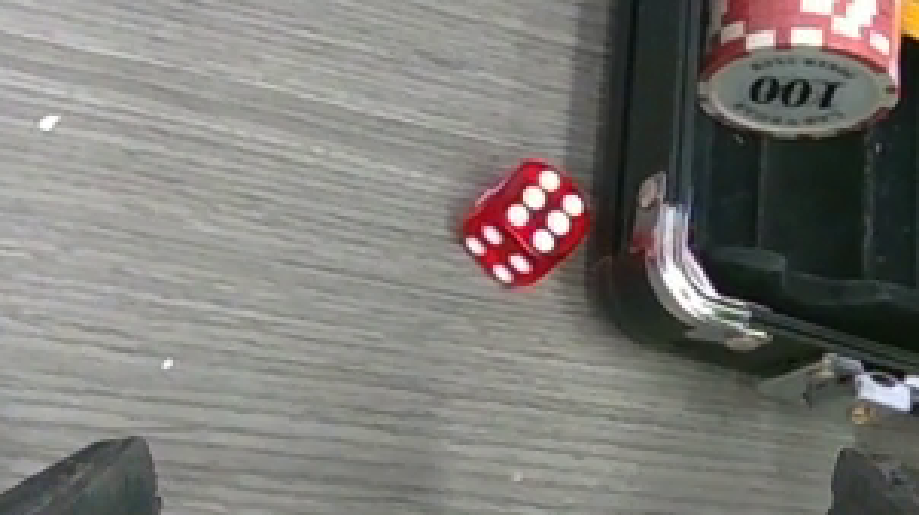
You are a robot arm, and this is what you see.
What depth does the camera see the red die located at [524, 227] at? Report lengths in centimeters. 24.1 centimeters
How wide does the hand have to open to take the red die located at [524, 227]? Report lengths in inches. 0.9 inches
